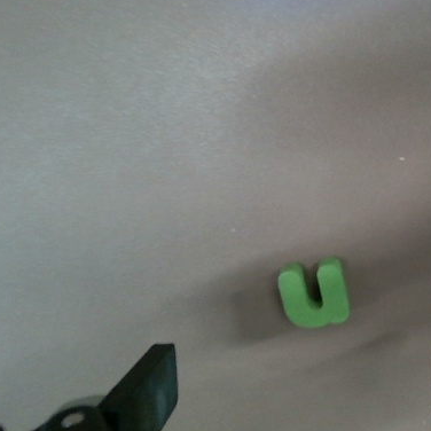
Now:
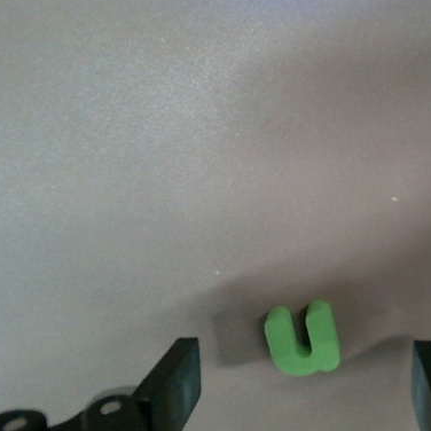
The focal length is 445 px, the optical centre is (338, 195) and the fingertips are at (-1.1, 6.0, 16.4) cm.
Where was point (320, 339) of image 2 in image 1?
[331, 292]
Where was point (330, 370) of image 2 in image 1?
[340, 323]
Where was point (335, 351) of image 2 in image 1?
[344, 304]
